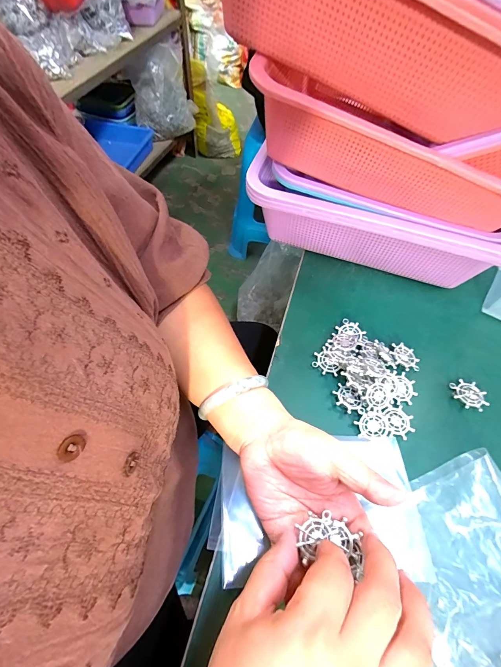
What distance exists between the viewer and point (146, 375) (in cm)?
19.0

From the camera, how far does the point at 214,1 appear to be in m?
1.953

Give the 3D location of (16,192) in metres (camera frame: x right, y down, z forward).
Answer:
(-0.107, -0.065, 0.138)

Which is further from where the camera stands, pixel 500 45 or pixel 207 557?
pixel 207 557

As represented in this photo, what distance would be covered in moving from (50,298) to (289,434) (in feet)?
0.569

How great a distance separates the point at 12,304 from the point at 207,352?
154 millimetres

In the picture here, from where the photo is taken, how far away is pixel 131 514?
169 millimetres

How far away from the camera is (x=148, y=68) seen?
127.6 centimetres

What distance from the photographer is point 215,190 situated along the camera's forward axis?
1653 millimetres

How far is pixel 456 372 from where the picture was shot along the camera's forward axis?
1.048 feet

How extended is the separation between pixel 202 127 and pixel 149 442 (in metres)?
1.893

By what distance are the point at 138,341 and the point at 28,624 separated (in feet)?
0.450

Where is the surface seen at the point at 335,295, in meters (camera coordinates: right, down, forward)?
(0.101, -0.045, 0.360)

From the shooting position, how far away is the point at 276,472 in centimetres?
22.3

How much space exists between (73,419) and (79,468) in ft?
0.084

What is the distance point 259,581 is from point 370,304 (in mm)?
289

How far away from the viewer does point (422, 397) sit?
0.301 meters

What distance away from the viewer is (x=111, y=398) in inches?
6.33

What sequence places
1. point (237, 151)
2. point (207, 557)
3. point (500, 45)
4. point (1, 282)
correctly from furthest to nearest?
point (237, 151) → point (207, 557) → point (500, 45) → point (1, 282)

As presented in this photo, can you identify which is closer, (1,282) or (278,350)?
(1,282)

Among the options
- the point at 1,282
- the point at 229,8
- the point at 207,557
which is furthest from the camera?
the point at 207,557

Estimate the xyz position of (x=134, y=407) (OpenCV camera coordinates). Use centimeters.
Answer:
(-6.8, 4.4, 17.6)
